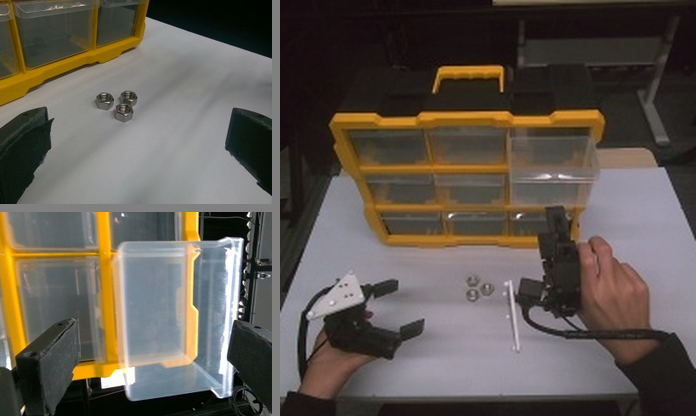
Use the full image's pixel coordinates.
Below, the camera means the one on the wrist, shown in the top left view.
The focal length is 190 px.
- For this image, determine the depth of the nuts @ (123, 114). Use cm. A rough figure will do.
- 22 centimetres.
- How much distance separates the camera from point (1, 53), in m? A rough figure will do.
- 0.19 metres.
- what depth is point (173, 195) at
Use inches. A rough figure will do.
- 7 inches.
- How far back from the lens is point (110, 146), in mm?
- 196 millimetres.
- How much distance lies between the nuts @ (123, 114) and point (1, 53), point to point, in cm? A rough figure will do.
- 15 centimetres.
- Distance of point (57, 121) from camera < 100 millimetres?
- No.
